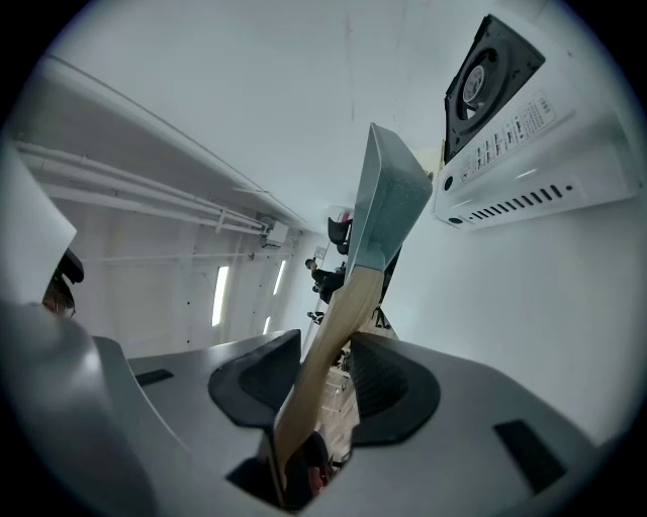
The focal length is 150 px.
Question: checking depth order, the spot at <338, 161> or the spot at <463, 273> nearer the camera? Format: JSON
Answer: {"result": "spot at <463, 273>"}

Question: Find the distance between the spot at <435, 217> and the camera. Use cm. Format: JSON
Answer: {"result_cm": 23}

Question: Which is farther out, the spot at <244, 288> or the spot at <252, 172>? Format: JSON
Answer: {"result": "spot at <244, 288>"}

